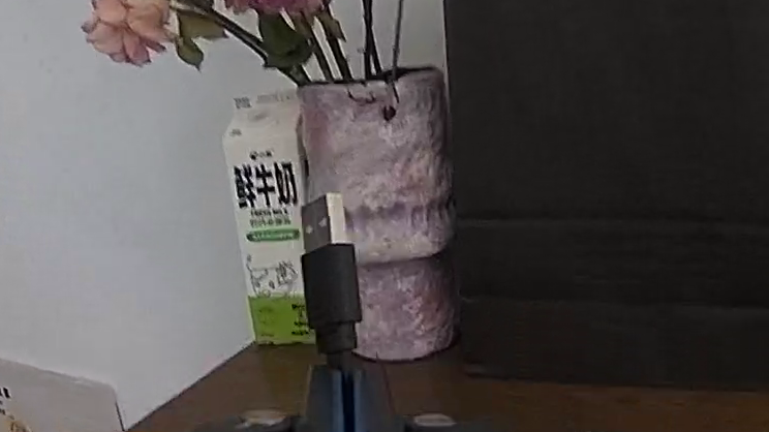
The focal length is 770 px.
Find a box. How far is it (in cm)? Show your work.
Pixel: (259, 143)
Endpoints: (259, 95), (278, 343)
Span in the image = sqrt((278 - 259)^2 + (343 - 95)^2) = 249 px
Physical span ≈ 23.5 cm
Distance from the camera = focal length * physical span / span in the image = 770 * 23.5 / 249 = 72.7 cm
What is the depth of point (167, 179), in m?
0.884
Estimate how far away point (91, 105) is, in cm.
92.0
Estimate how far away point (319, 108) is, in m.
0.619
